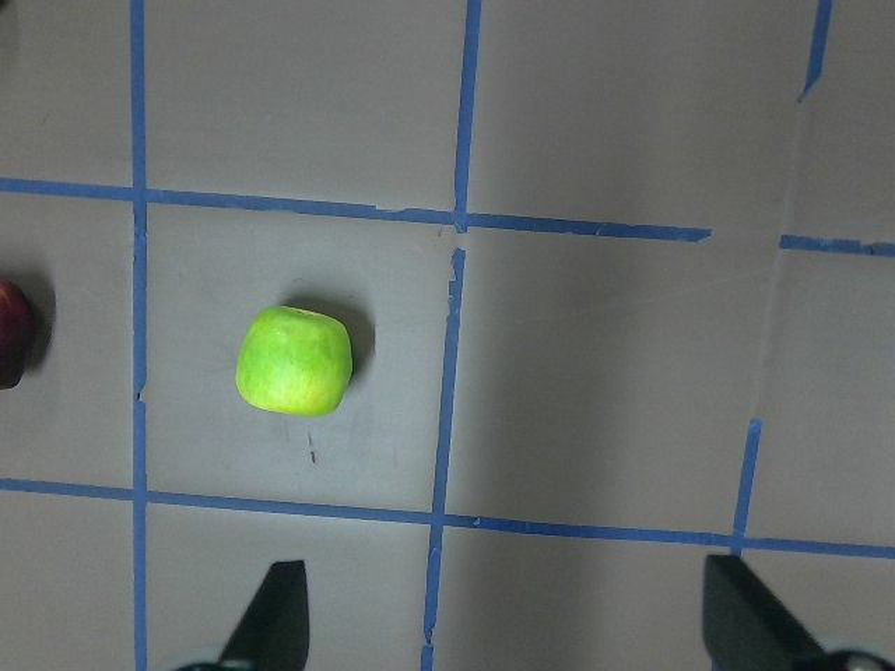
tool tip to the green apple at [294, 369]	12 inches
